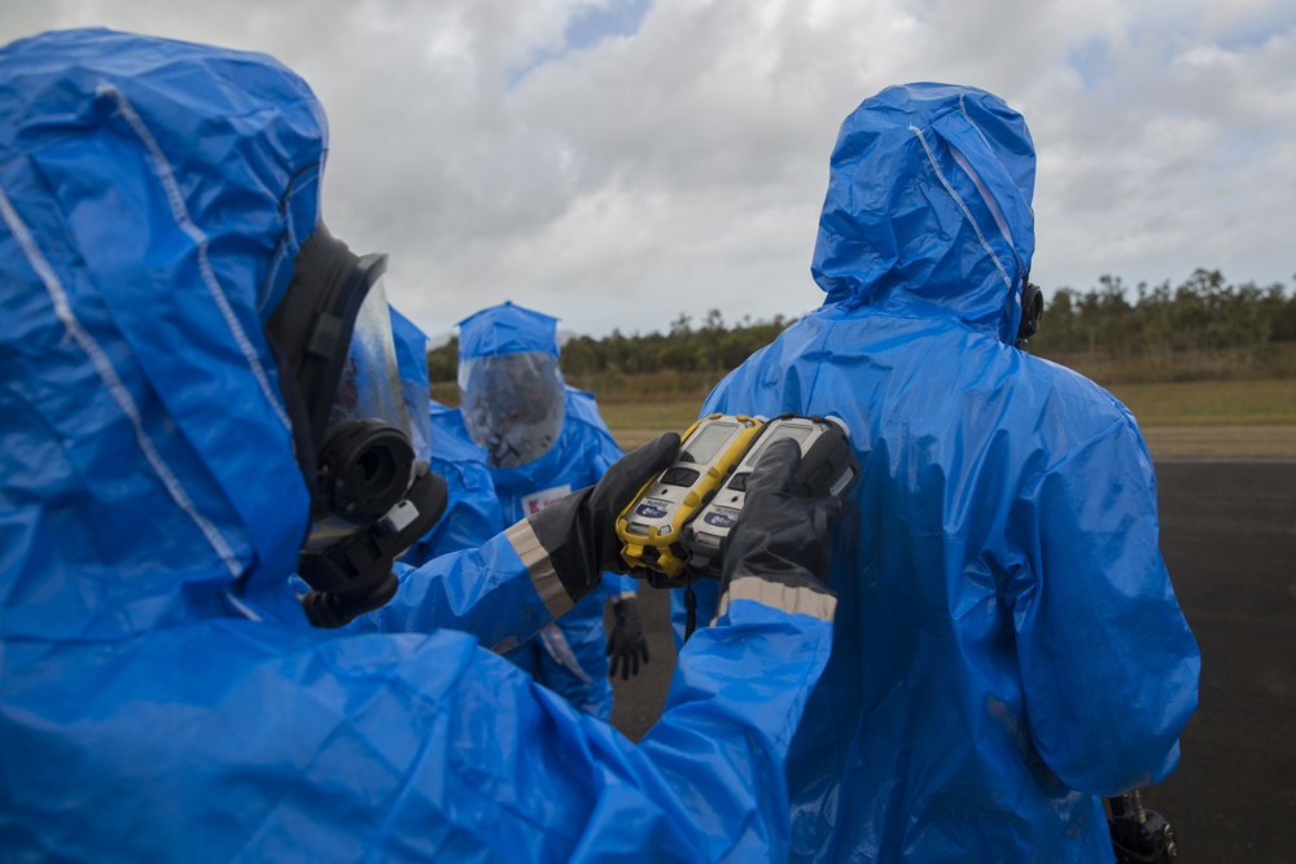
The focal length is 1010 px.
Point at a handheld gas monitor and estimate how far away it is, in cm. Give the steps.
Pixel: (806, 482)
Edges: (684, 549), (845, 426)
Size in the image = sqrt((845 - 684)^2 + (549 - 426)^2) = 203 px
Physical size: about 16.4 cm
Distance from the camera = focal length * physical size / size in the image = 1010 * 16.4 / 203 = 81.6 cm
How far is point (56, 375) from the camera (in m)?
0.560
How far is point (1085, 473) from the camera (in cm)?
80.1
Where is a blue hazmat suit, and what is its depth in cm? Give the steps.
Pixel: (541, 477)
Edges: (502, 306), (595, 714)
Size in the image = sqrt((595 - 502)^2 + (714 - 306)^2) = 418 px
Physical size: about 83.3 cm
Distance from the camera = focal length * physical size / size in the image = 1010 * 83.3 / 418 = 201.3 cm
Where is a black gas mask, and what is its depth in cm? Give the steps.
Pixel: (347, 429)
Edges: (320, 223), (367, 608)
Size in the image = sqrt((367 - 320)^2 + (608 - 223)^2) = 388 px
Physical size: about 27.3 cm
Distance from the camera = focal length * physical size / size in the image = 1010 * 27.3 / 388 = 71.1 cm
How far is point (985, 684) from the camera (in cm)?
83.8
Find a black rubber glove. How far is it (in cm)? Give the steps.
Pixel: (596, 518)
Edges: (555, 571), (670, 432)
Size in the image = sqrt((670 - 555)^2 + (571 - 432)^2) = 180 px
Physical size: about 16.4 cm
Distance from the camera = focal length * physical size / size in the image = 1010 * 16.4 / 180 = 92.0 cm
